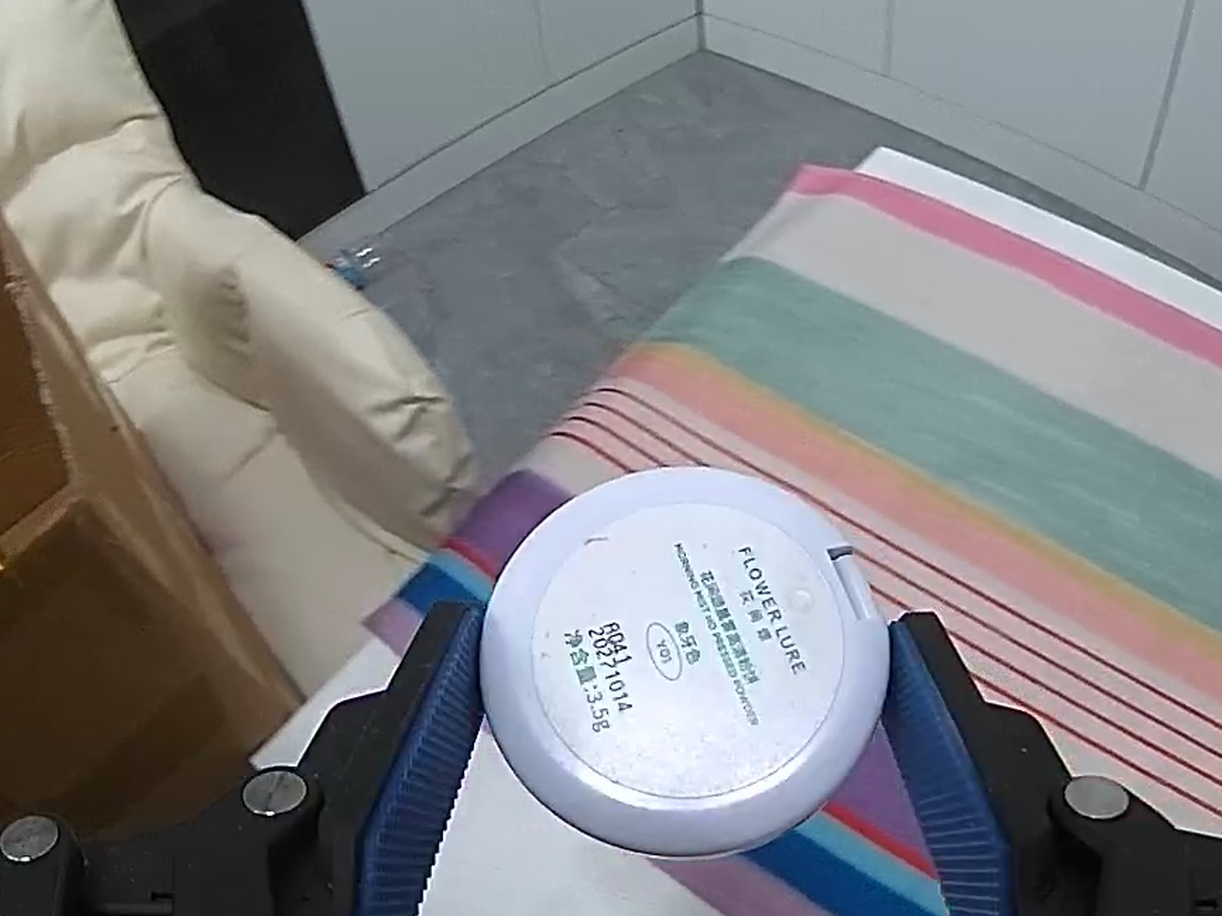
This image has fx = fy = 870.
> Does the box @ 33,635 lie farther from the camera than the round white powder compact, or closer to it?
farther
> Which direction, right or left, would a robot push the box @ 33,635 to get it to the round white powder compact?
right
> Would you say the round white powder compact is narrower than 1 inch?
no
